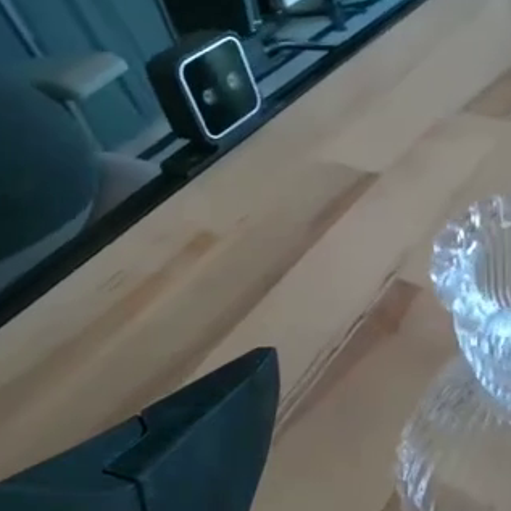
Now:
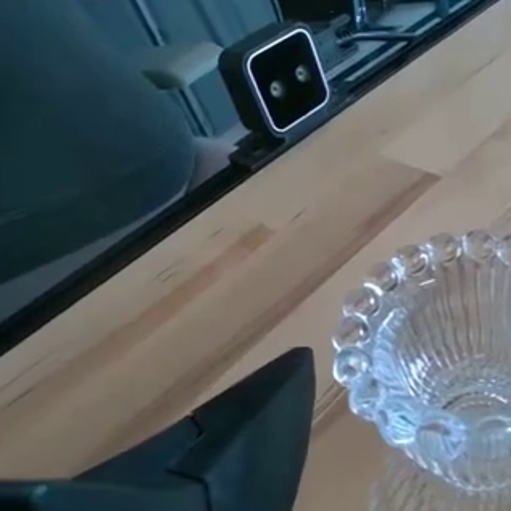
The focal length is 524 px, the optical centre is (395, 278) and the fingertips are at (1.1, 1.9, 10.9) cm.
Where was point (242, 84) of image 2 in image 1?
[176, 91]
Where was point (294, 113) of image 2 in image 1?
[227, 120]
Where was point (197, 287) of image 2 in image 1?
[147, 294]
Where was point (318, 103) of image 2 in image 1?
[250, 110]
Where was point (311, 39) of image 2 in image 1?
[241, 47]
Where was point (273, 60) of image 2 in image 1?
[204, 67]
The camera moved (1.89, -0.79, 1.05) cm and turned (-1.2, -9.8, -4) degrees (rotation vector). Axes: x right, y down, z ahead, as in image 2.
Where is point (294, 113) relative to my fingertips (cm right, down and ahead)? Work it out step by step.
Match in image 1: (227, 120)
Lens distortion: small
Corrected for the turn = (227, 120) rotated by (1.2, 9.8, 4) degrees = (332, 106)
Parallax in x = 332 − 294 = 38 px
Pixels from centre = 332 − 395 = -63 px
Depth = (focal length × move right − pixels from centre × move ahead) / parallax = (524 × 1.89 − (-63) × 1.05) / 38 = (990.36 − (-66.15)) / 38 = 1056.51 / 38 = 27.8 cm
Right of the camera = (x − centre x) × depth / focal length = (294 − 395) × 27.8 / 524 = -5.4 cm
Down from the camera = (y − centre y) × depth / focal length = (113 − 278) × 27.8 / 524 = -8.8 cm
From the fingertips = (right, down, depth) − fingertips = (-5.4, -8.8, 27.8) − (1.1, 1.9, 10.9) = (-6.5, -10.7, 16.9) cm
Between the fingers? no
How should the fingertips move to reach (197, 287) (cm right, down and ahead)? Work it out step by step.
Match in image 1: (147, 294)
Lens distortion: small
Corrected for the turn = (147, 294) rotated by (1.2, 9.8, 4) degrees = (249, 269)
Parallax in x = 249 − 197 = 52 px
Pixels from centre = 249 − 395 = -146 px
Depth = (focal length × move right − pixels from centre × move ahead) / parallax = (524 × 1.89 − (-146) × 1.05) / 52 = (990.36 − (-153.3)) / 52 = 1143.66 / 52 = 22.0 cm
Right of the camera = (x − centre x) × depth / focal length = (197 − 395) × 22.0 / 524 = -8.3 cm
Down from the camera = (y − centre y) × depth / focal length = (287 − 278) × 22.0 / 524 = 0.4 cm
From the fingertips = (right, down, depth) − fingertips = (-8.3, 0.4, 22.0) − (1.1, 1.9, 10.9) = (-9.4, -1.5, 11.1) cm
Between the fingers? no
